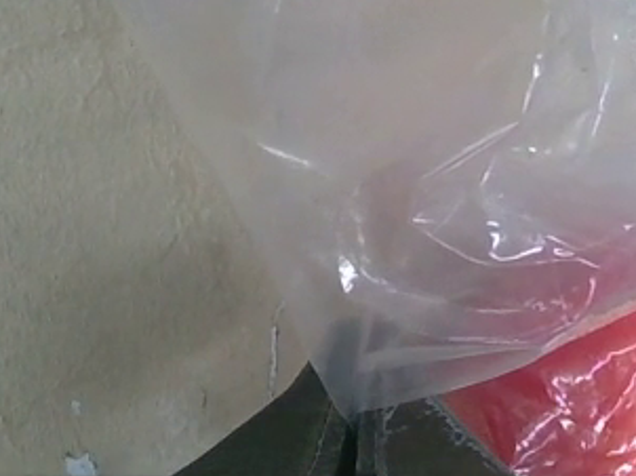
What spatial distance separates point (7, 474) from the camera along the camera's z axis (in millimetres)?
154

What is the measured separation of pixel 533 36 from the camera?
0.20 metres

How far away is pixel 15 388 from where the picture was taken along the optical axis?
0.15 metres

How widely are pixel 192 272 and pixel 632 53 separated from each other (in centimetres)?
13.7

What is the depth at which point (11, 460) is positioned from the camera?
154 mm

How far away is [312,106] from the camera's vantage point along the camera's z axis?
18.1 centimetres

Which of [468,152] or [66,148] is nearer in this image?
[66,148]

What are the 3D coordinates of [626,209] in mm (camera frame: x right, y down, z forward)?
(84, -8, 214)

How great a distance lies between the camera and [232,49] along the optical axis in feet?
0.56

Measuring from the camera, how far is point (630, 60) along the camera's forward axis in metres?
0.22

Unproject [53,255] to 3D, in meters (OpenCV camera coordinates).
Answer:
(-0.047, 0.003, 0.155)

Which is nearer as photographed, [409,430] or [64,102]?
[409,430]

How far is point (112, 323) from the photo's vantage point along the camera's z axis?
6.34 inches

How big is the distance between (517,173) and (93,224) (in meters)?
0.10

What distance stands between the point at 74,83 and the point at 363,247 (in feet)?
0.23

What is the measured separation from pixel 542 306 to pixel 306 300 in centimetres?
5.2

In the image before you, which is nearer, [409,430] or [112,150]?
[409,430]
